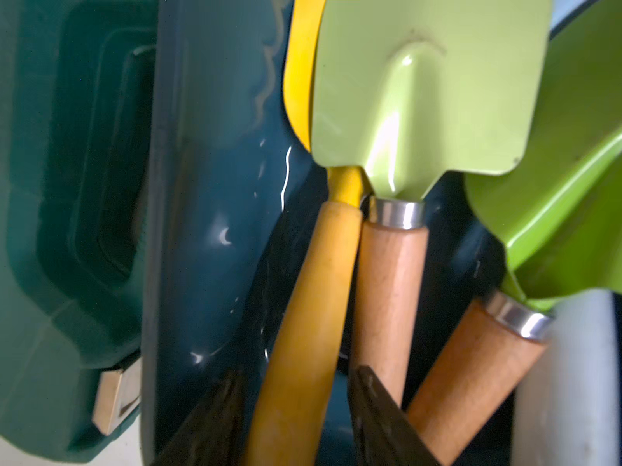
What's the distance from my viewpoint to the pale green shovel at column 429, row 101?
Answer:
Approximately 9 centimetres
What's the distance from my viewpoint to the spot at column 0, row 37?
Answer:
Approximately 7 centimetres
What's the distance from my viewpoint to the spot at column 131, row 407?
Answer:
Approximately 11 centimetres
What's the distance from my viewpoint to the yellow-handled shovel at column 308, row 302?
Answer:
Approximately 8 centimetres
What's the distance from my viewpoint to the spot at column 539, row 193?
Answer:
Approximately 8 centimetres
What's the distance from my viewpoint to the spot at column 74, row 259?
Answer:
Approximately 10 centimetres
